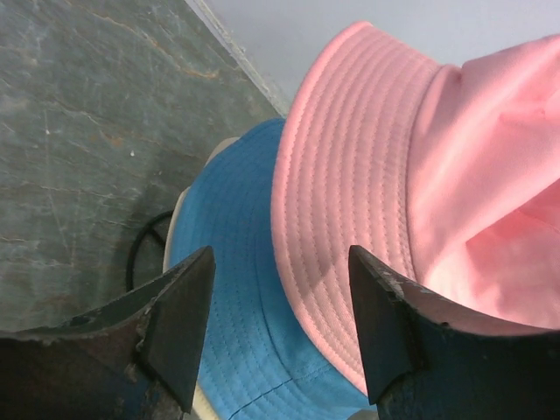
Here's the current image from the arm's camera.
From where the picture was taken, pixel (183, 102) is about 0.403 metres away.
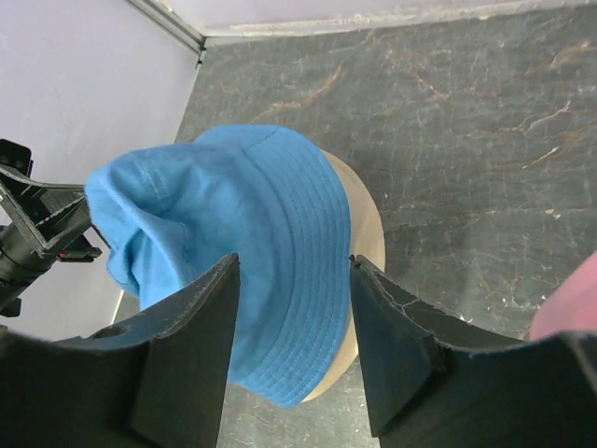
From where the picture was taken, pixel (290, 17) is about 0.564 metres away.
